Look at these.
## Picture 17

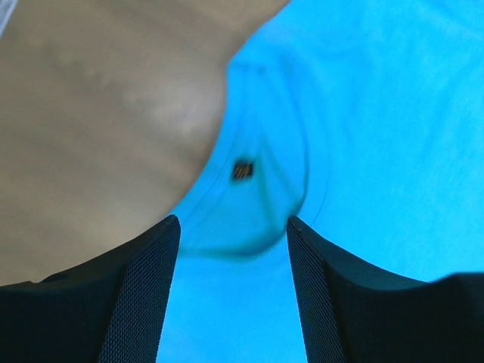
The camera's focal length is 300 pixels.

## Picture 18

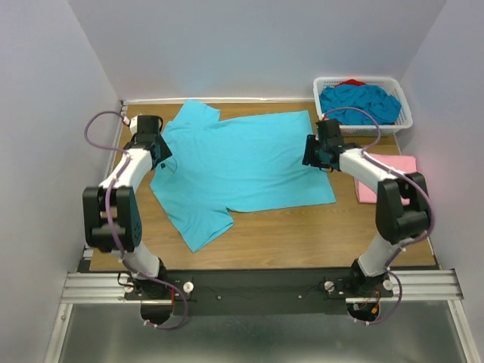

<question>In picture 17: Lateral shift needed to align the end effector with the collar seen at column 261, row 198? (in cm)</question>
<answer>right 2.0 cm</answer>
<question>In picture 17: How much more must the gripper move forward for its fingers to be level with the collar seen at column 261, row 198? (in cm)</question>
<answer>around 6.0 cm</answer>
